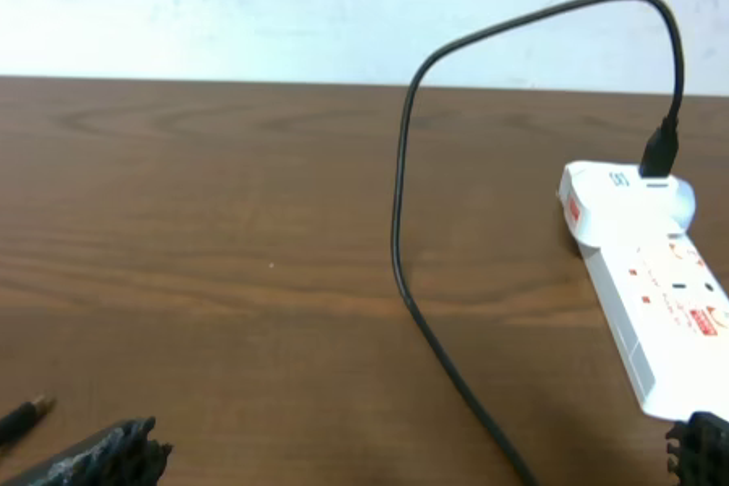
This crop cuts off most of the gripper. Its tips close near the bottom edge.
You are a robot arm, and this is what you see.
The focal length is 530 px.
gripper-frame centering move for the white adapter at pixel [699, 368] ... Right 0.132 m and down 0.064 m.
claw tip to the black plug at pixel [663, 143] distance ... 0.276 m.
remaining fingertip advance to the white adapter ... 0.126 m.
